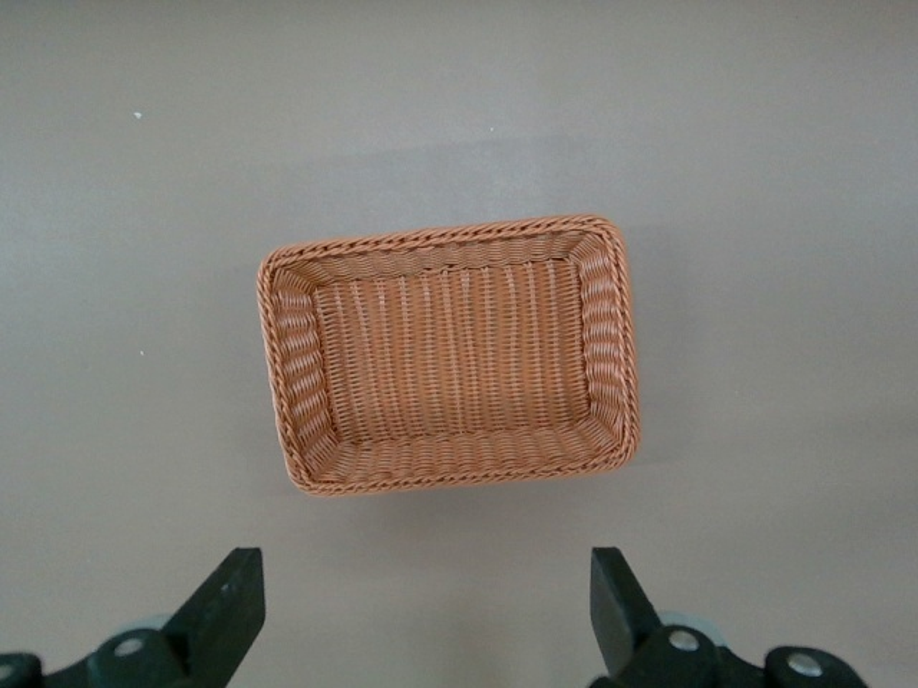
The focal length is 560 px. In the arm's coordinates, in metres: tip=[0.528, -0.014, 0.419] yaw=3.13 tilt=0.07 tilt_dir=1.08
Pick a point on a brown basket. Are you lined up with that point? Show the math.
Brown basket: pixel (456, 354)
Going straight down, the gripper lands at: (467, 349)
Gap right in the image: about -0.011 m
Gap up in the image: about -0.006 m
Image right, in the arm's axes = (cos(yaw), sin(yaw)) = (cos(3.13), sin(3.13)) = (-1.000, 0.012)
Image up, in the arm's axes = (-sin(yaw), cos(yaw)) = (-0.012, -1.000)
Move = gap right * image right + gap up * image up = -0.011 * (-1.000, 0.012) + (-0.006) * (-0.012, -1.000) = (0.011, 0.006) m
New position = tip + move = (0.528, -0.014) + (0.011, 0.006) = (0.539, -0.008) m
Length of the move = sqrt(0.011^2 + 0.006^2) = 0.013 m
Lined up (within 0.02 m)? 0.013 < 0.02, so yes
